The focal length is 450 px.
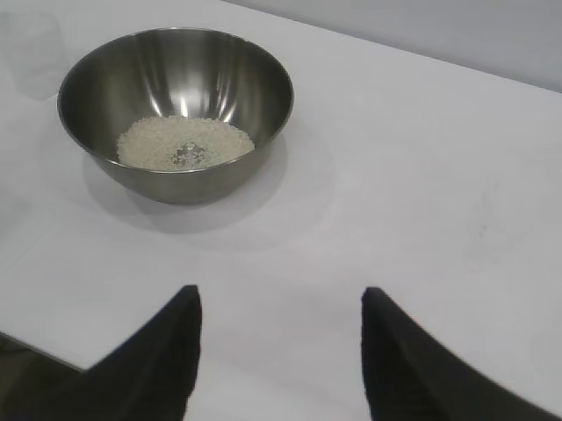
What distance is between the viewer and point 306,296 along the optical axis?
1.254 ft

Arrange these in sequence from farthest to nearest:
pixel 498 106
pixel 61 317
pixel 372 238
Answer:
pixel 498 106
pixel 372 238
pixel 61 317

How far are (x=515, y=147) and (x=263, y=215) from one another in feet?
1.029

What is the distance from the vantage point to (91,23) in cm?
63.5

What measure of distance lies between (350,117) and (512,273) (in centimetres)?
24.6

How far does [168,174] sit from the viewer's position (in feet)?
1.166

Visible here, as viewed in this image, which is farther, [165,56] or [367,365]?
[165,56]

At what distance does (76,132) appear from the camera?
399mm

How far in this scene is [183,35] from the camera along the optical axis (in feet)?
1.614

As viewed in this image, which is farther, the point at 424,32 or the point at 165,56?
the point at 424,32

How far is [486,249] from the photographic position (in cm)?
43.0

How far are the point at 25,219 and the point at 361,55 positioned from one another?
46.5cm

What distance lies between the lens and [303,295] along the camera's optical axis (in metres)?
0.383

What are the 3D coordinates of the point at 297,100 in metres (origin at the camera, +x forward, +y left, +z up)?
(0.558, -0.017, 0.125)

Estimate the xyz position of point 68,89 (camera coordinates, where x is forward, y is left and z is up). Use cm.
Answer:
(41.0, 19.5, 10.0)

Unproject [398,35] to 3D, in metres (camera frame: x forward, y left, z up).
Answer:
(0.685, -0.173, 0.250)

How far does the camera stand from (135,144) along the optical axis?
0.471 meters

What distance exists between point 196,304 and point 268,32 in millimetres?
608

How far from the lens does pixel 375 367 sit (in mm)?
107

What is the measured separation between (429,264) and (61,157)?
0.378 meters

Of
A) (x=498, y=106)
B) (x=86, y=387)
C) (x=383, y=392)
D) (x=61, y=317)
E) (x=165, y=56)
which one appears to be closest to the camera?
(x=86, y=387)

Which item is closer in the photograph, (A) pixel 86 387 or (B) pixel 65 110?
(A) pixel 86 387

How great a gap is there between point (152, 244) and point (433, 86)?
41.7 centimetres
